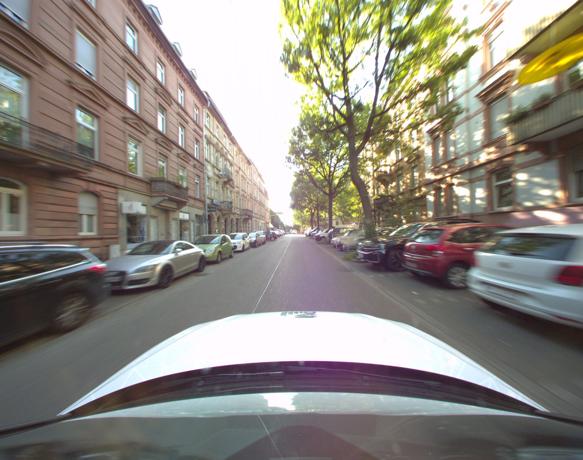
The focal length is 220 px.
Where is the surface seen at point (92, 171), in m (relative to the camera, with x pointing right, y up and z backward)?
(-8.27, 2.31, -8.88)

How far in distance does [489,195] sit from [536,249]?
465 inches

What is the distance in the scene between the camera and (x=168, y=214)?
1607 centimetres

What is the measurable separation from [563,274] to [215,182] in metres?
26.8

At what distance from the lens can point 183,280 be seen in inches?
289

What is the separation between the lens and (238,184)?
117 ft

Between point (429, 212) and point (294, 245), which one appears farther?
point (294, 245)

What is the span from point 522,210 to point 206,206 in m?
22.9

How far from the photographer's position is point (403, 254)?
6.46m

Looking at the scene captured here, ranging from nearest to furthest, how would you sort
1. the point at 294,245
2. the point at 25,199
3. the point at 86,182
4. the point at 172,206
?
the point at 25,199 < the point at 86,182 < the point at 172,206 < the point at 294,245

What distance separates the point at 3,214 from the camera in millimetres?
7163

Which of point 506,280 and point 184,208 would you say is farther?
point 184,208

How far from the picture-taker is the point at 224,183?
1127 inches

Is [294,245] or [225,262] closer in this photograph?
[225,262]

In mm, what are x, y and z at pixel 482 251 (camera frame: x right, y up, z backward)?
(3200, -383, -3735)

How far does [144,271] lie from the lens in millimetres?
5960

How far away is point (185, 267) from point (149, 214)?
28.5 ft

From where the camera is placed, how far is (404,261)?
20.6 feet

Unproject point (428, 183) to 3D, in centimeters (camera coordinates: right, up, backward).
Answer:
(1035, 348, -1697)

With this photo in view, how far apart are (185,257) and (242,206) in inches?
1192

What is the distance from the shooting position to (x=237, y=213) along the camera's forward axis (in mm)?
34560

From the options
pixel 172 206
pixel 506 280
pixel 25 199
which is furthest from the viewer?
pixel 172 206

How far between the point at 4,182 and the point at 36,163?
2.58m
